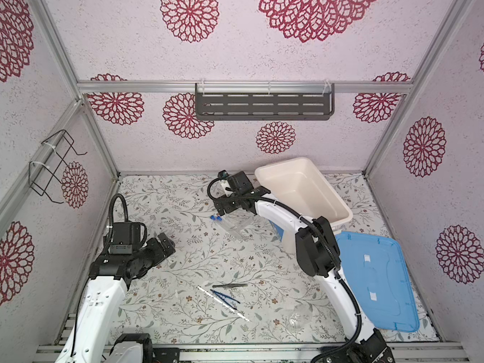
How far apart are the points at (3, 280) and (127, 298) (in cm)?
33.4
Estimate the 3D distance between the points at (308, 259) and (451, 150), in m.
0.611
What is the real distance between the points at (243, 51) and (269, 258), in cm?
70.8
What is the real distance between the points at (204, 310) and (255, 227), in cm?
36.5
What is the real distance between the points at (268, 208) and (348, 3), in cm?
64.1
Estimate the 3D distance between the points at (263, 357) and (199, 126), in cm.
85.7
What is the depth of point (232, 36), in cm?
83.9
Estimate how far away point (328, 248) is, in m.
0.659
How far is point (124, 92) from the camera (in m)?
0.984
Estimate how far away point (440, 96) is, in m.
0.862
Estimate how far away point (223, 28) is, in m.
0.823
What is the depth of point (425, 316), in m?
0.842
